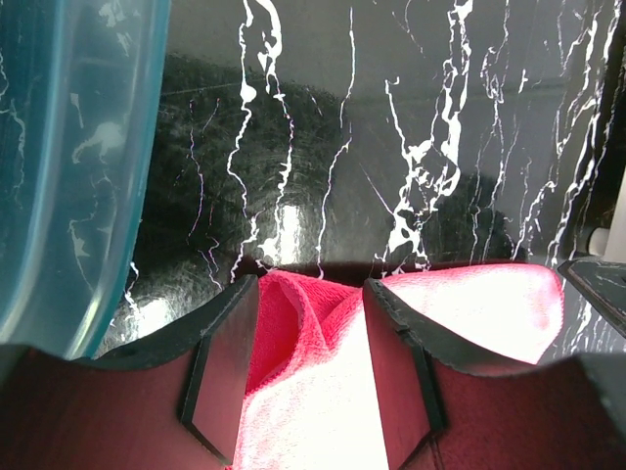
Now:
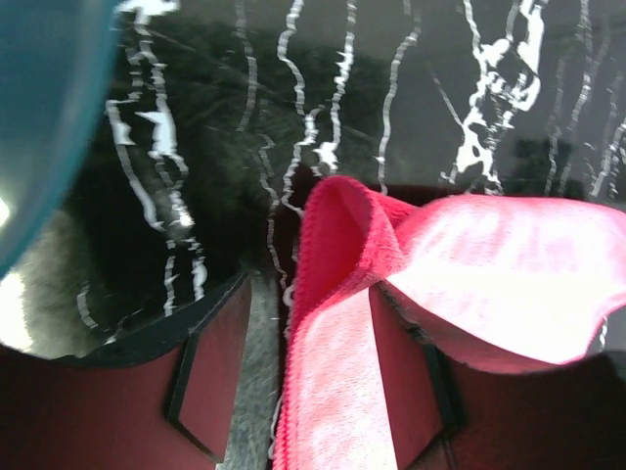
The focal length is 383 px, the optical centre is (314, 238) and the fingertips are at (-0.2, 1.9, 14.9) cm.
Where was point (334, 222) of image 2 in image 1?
[276, 307]
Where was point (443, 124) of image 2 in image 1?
[376, 213]
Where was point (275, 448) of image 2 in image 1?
out of view
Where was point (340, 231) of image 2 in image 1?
[282, 315]
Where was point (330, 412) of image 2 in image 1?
out of view
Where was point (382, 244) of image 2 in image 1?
[311, 343]
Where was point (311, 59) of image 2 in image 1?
[255, 170]
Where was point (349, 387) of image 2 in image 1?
[289, 450]
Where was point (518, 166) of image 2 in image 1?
[444, 242]
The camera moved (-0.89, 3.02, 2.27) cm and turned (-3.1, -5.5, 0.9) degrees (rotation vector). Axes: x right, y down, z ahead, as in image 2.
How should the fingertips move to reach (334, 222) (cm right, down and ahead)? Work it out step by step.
Match in image 1: (276, 307)
Lens distortion: small
With the camera's turn undone = (276, 307) rotated by (3.1, 5.5, -0.9) degrees = (314, 286)
Disparity in y = 286 - 222 = 64 px
Pixels from centre = 286 - 238 = 48 px
Depth = (focal length * move down - pixels from centre * move ahead) / disparity = (383 * 3.02 - 48 * 2.27) / 64 = (1156.66 - 108.96) / 64 = 1047.7 / 64 = 16.4 cm
Right of the camera = (x - centre x) * depth / focal length = (334 - 314) * 16.4 / 383 = 0.9 cm
Down from the camera = (y - centre y) * depth / focal length = (222 - 238) * 16.4 / 383 = -0.7 cm
From the fingertips = (right, down, depth) - fingertips = (0.9, -0.7, 16.4) - (-0.2, 1.9, 14.9) = (1.1, -2.6, 1.5) cm
Between the fingers? no
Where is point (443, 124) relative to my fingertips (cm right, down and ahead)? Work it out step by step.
Match in image 1: (376, 213)
Lens distortion: small
With the camera's turn undone = (376, 213) rotated by (3.1, 5.5, -0.9) degrees = (414, 190)
Disparity in y = 190 - 124 = 66 px
Pixels from centre = 190 - 238 = -48 px
Depth = (focal length * move down - pixels from centre * move ahead) / disparity = (383 * 3.02 - (-48) * 2.27) / 66 = (1156.66 - (-108.96)) / 66 = 1265.62 / 66 = 19.2 cm
Right of the camera = (x - centre x) * depth / focal length = (443 - 314) * 19.2 / 383 = 6.5 cm
Down from the camera = (y - centre y) * depth / focal length = (124 - 238) * 19.2 / 383 = -5.7 cm
From the fingertips = (right, down, depth) - fingertips = (6.5, -5.7, 19.2) - (-0.2, 1.9, 14.9) = (6.7, -7.6, 4.3) cm
Between the fingers? no
